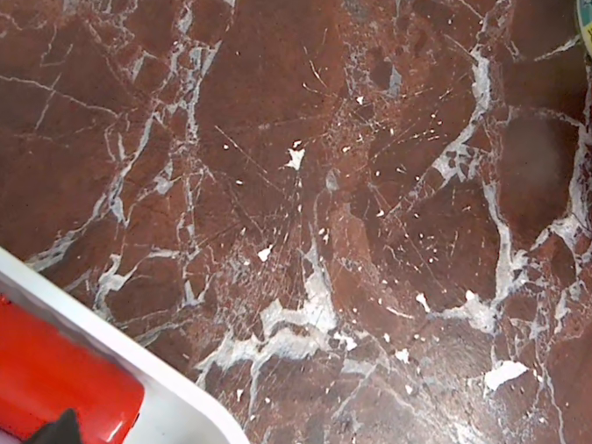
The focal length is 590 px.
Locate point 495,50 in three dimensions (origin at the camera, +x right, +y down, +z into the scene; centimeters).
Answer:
(13.0, -10.5, 36.4)

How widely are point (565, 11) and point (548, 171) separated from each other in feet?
0.374

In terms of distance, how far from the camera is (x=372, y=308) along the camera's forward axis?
0.318 metres

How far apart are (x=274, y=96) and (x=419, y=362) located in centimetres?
15.3

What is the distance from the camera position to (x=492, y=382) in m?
0.331

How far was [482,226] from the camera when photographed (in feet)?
1.126

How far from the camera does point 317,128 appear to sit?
0.324 meters

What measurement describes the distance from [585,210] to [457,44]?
0.416 feet

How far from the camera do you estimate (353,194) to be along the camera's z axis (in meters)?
0.324

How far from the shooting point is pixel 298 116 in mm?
322

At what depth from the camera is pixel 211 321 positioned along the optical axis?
0.972ft

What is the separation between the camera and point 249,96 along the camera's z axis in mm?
316

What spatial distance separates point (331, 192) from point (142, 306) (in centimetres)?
10.8

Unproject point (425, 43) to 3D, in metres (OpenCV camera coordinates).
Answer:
(0.082, -0.105, 0.350)

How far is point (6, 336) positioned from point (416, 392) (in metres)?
0.192

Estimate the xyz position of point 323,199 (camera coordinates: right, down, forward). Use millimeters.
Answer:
(16, -13, 319)

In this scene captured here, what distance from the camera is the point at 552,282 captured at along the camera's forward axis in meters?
0.350
